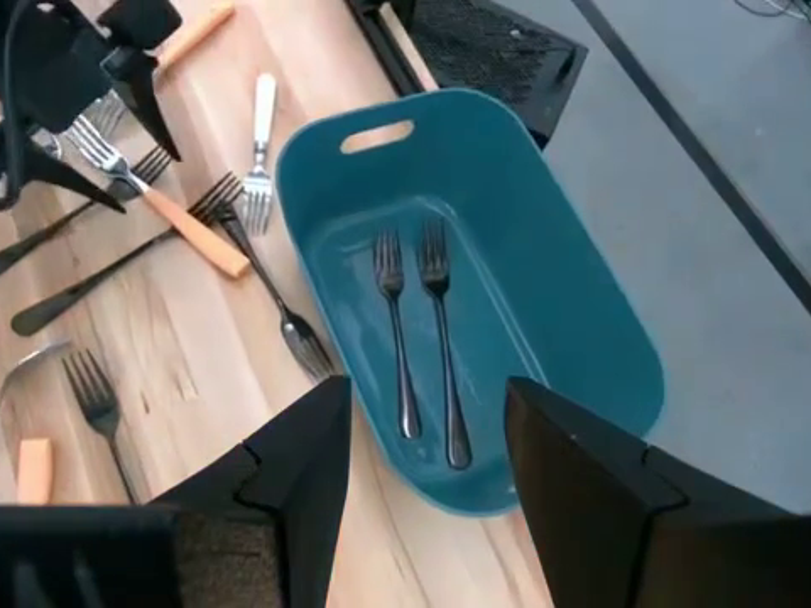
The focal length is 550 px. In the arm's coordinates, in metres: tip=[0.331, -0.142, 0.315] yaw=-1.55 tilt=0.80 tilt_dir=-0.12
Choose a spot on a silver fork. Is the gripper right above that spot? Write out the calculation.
Silver fork: at (259, 183)
Spot straight below the gripper: (329, 516)
Error right in the image ≈ -0.074 m
Error up in the image ≈ 0.272 m
Image right, in the arm's axes = (cos(yaw), sin(yaw)) = (cos(-1.55), sin(-1.55)) = (0.021, -1.000)
Image up, in the arm's axes = (-sin(yaw), cos(yaw)) = (1.000, 0.021)
Move = error right · image right + error up · image up = -0.074 · (0.021, -1.000) + 0.272 · (1.000, 0.021) = (0.270, 0.080) m
Goal = tip + move = (0.331, -0.142) + (0.270, 0.080) = (0.601, -0.062) m
Distance to move = √(0.270² + 0.080²) = 0.282 m
Lined up (within 0.02 m)? 0.282 ≥ 0.02, so no
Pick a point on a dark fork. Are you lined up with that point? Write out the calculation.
Dark fork: at (435, 250)
Spot straight below the gripper: (329, 516)
Error right in the image ≈ 0.082 m
Error up in the image ≈ 0.218 m
Image right, in the arm's axes = (cos(yaw), sin(yaw)) = (cos(-1.55), sin(-1.55)) = (0.021, -1.000)
Image up, in the arm's axes = (-sin(yaw), cos(yaw)) = (1.000, 0.021)
Move = error right · image right + error up · image up = 0.082 · (0.021, -1.000) + 0.218 · (1.000, 0.021) = (0.220, -0.077) m
Goal = tip + move = (0.331, -0.142) + (0.220, -0.077) = (0.551, -0.219) m
Distance to move = √(0.220² + (-0.077)²) = 0.233 m
Lined up (within 0.02 m)? 0.233 ≥ 0.02, so no
